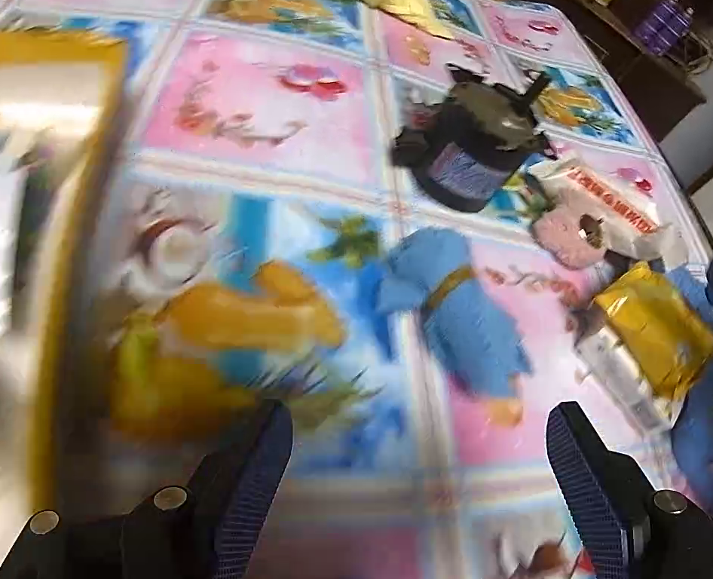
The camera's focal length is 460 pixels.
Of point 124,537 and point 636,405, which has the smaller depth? point 124,537
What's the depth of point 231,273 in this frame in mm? 188mm
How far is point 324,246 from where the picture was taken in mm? 213mm
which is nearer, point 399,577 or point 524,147 point 399,577
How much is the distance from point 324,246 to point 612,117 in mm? 386mm
